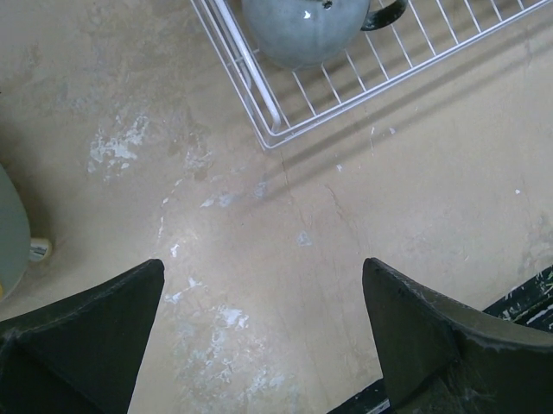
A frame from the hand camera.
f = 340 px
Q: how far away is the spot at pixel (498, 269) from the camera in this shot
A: 384 mm
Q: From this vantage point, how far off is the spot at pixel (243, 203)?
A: 350 mm
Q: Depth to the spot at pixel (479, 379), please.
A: 64 mm
